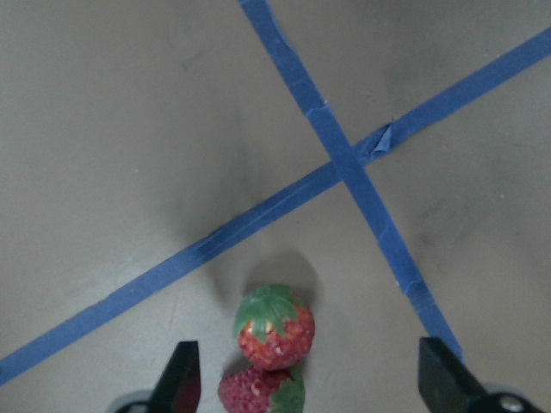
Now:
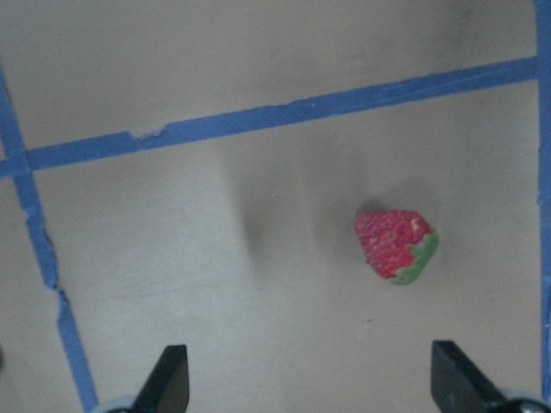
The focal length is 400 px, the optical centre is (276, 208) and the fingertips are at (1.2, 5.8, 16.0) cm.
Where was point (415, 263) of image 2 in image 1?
out of view
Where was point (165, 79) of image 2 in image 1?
out of view
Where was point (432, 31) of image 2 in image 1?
[215, 179]
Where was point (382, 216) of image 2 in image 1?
[230, 386]
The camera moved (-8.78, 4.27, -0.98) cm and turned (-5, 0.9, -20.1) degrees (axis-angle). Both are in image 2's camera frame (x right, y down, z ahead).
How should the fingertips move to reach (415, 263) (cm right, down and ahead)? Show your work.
Match in image 1: out of view, so can't triangulate
Estimated depth ≈ 16.5 cm
Right of the camera = (x − centre x) × depth / focal length = (415 − 276) × 16.5 / 400 = 5.7 cm
Down from the camera = (y − centre y) × depth / focal length = (263 − 208) × 16.5 / 400 = 2.3 cm
Offset = (right, down, depth) − fingertips = (5.7, 2.3, 16.5) − (1.2, 5.8, 16.0) = (4.5, -3.5, 0.5) cm
If I closed now, would that point be between the fingertips? no
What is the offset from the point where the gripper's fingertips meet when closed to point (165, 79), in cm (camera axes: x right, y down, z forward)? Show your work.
Match in image 1: out of view, so can't triangulate
Estimated depth ≈ 17.7 cm
Right of the camera = (x − centre x) × depth / focal length = (165 − 276) × 17.7 / 400 = -4.9 cm
Down from the camera = (y − centre y) × depth / focal length = (79 − 208) × 17.7 / 400 = -5.7 cm
Offset = (right, down, depth) − fingertips = (-4.9, -5.7, 17.7) − (1.2, 5.8, 16.0) = (-6.1, -11.5, 1.7) cm
If I closed now, would that point be between the fingertips? no
